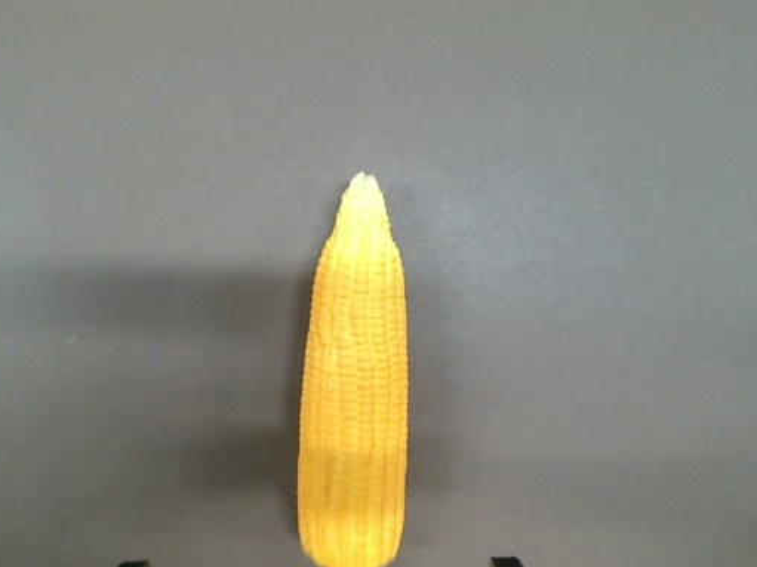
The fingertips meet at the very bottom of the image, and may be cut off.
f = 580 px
Q: Give me the in-plane correction for aiming the gripper at the corn @ (353, 430). Answer in centimetres. Use signs: + is right and down.
A: [+0.8, -2.1]
Q: Moving forward 10cm along where it's aimed, does the hand stay short of the corn @ (353, 430)? Reply YES or NO.
A: NO
